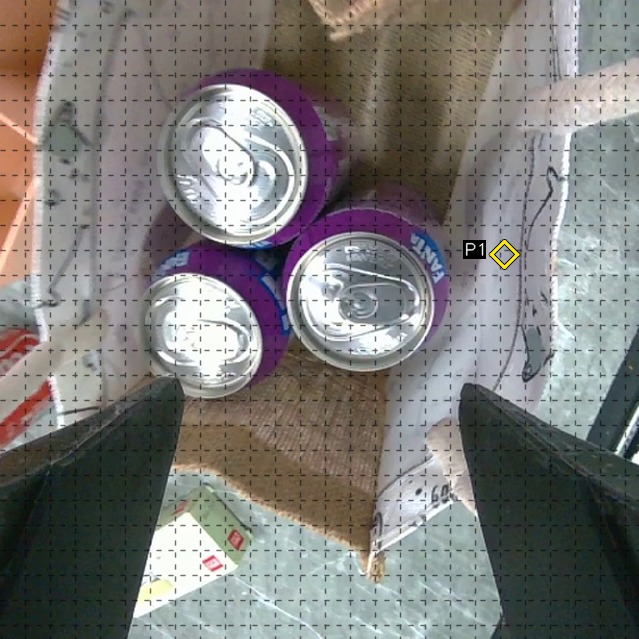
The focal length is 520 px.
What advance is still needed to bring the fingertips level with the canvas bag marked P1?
5.4 cm more.
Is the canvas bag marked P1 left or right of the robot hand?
Easy: right.
